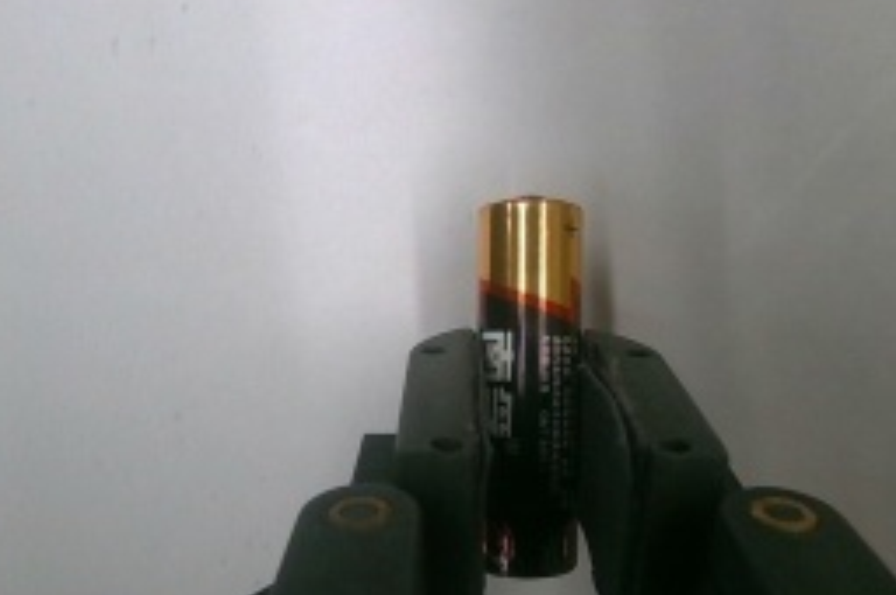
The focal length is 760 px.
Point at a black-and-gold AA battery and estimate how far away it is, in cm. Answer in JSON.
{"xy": [526, 225], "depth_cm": 8.4}
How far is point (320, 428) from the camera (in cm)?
12.5
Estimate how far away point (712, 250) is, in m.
0.12
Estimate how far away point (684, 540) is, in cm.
7.5
